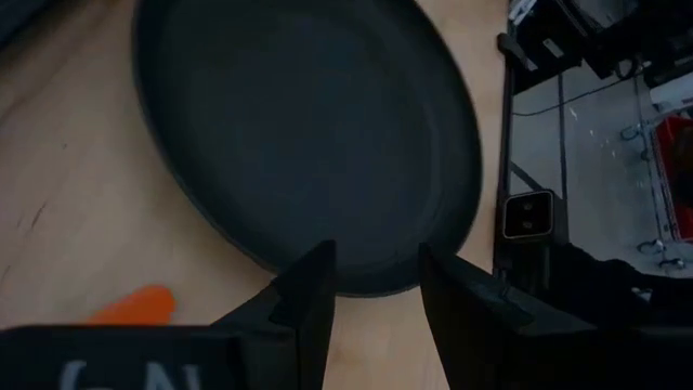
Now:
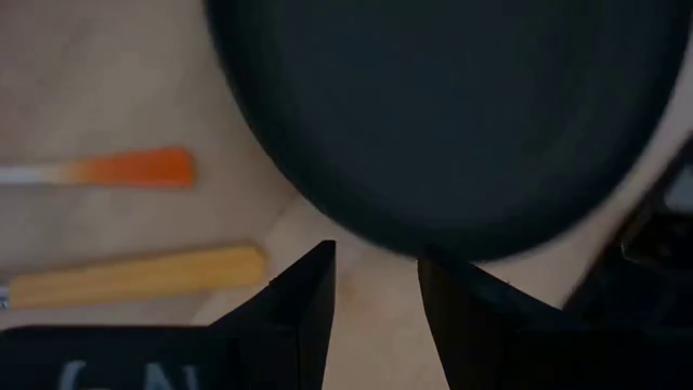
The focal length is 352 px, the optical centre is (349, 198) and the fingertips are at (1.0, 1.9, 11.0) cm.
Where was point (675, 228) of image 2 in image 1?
[524, 207]
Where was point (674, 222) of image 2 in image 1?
[521, 204]
